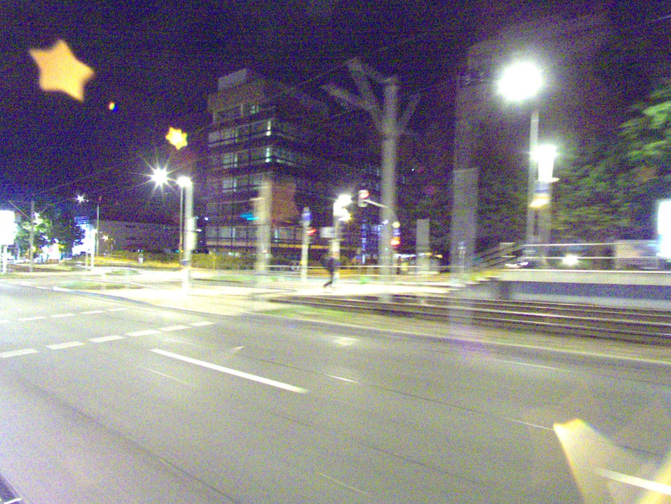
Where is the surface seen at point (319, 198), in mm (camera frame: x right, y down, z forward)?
(-2745, -8544, 70150)

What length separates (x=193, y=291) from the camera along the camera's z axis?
58.6 ft

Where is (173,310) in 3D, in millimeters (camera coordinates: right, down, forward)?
(-4359, 1519, 11267)

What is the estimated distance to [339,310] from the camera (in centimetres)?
1201

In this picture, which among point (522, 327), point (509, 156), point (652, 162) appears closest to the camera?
point (522, 327)

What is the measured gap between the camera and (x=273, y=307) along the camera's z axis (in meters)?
11.5

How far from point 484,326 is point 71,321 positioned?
30.2 feet

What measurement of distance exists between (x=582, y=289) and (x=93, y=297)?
653 inches

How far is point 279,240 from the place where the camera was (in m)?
61.8

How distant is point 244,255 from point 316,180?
16.7 m

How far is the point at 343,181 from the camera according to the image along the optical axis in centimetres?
7527

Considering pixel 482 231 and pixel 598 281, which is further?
pixel 482 231

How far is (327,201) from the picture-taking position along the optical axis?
236ft

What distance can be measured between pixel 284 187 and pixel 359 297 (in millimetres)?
48360

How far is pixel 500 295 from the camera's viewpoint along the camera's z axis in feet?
51.2

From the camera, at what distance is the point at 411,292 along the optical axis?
57.5 feet

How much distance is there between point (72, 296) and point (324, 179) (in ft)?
186

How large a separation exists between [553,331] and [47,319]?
1116 cm

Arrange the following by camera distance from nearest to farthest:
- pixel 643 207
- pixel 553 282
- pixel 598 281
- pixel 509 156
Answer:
pixel 598 281
pixel 553 282
pixel 643 207
pixel 509 156

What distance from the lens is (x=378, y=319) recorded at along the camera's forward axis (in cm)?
992

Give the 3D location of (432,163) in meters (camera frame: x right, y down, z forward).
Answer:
(8.82, -7.84, 39.40)

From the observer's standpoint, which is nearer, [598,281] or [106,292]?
[598,281]

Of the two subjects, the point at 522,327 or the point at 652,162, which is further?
the point at 652,162
